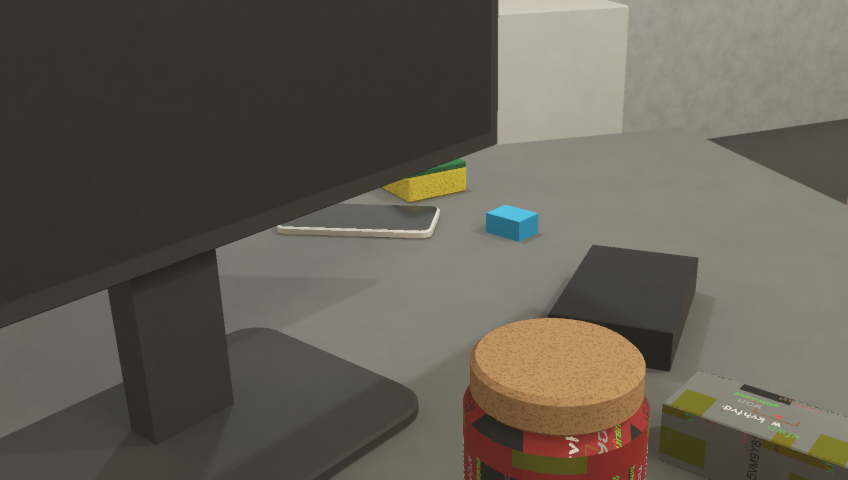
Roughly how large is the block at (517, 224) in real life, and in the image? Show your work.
Real size ≈ 4.7 cm
Opposite edges: (486, 217), (537, 229)
Apparent size = √((537 − 486)² + (229 − 217)²) = 52 px
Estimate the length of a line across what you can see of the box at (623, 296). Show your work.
Real size ≈ 8.5 cm
Opposite edges: (570, 280), (686, 316)
Apparent size = √((686 − 570)² + (316 − 280)²) = 121 px
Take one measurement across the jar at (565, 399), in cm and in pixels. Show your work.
Real size ≈ 6.5 cm
Opposite edges: (463, 399), (646, 399)
Apparent size = 646 − 463 = 183 px
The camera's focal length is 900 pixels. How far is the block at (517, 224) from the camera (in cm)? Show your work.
Distance from the camera = focal length × real size ÷ apparent size = 900 × 4.7 ÷ 52 = 81.3 cm
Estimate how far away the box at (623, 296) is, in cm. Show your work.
Distance from the camera = focal length × real size ÷ apparent size = 900 × 8.5 ÷ 121 = 63.2 cm
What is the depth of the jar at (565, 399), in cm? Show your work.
Distance from the camera = focal length × real size ÷ apparent size = 900 × 6.5 ÷ 183 = 32.0 cm
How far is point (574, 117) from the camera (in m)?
2.083
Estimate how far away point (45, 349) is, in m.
0.638
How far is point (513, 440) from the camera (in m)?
0.305
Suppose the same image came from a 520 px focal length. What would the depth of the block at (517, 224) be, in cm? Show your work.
Distance from the camera = focal length × real size ÷ apparent size = 520 × 4.7 ÷ 52 = 47.0 cm
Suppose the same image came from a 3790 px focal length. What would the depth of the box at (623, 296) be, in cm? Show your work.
Distance from the camera = focal length × real size ÷ apparent size = 3790 × 8.5 ÷ 121 = 266.2 cm
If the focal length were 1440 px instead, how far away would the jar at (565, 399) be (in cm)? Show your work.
Distance from the camera = focal length × real size ÷ apparent size = 1440 × 6.5 ÷ 183 = 51.1 cm
